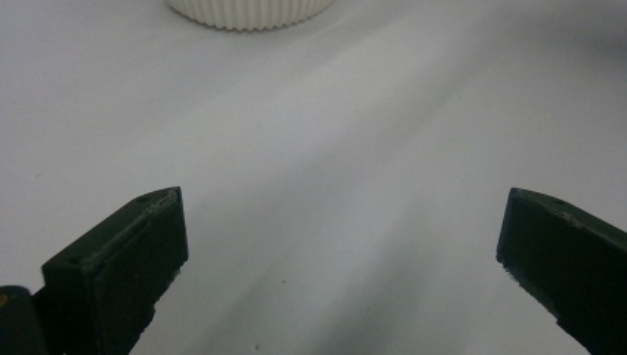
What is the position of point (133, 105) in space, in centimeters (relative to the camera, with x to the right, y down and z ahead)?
(-10.1, -4.1, 18.0)

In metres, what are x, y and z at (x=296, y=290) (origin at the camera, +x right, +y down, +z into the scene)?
(-0.007, 0.046, 0.130)

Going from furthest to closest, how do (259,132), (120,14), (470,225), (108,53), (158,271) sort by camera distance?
(120,14) > (108,53) > (259,132) > (470,225) > (158,271)

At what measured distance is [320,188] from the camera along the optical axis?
0.528ft

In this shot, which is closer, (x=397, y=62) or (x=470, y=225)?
(x=470, y=225)

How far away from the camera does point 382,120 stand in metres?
0.194

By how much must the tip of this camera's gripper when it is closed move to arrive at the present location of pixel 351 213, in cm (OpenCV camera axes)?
(0.8, 1.0, 4.1)

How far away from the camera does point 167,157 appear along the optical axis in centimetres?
16.2

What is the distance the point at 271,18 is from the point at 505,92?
172mm

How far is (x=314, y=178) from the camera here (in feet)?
0.539

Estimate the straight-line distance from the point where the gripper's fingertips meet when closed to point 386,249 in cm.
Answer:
4.7

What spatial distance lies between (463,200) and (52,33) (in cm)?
27.5

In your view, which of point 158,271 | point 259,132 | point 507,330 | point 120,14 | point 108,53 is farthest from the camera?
point 120,14

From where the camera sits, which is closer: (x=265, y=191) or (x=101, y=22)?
(x=265, y=191)

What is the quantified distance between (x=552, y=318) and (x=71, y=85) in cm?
27.1

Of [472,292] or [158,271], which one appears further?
[472,292]

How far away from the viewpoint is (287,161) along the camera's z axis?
169 millimetres

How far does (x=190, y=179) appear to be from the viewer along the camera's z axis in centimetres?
15.6

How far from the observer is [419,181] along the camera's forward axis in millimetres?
170

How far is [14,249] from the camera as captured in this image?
0.421 feet

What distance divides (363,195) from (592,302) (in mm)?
103

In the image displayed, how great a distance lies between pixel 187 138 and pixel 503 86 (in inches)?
8.50

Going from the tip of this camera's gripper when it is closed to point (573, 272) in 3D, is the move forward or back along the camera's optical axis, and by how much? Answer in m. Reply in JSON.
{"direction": "back", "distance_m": 0.046}

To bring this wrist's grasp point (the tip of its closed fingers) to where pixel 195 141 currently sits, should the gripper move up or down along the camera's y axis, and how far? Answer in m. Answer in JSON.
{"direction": "up", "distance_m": 0.027}

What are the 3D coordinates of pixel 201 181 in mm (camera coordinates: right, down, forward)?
(-55, 2, 156)

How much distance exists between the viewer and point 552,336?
0.426 ft

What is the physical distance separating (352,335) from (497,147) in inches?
5.57
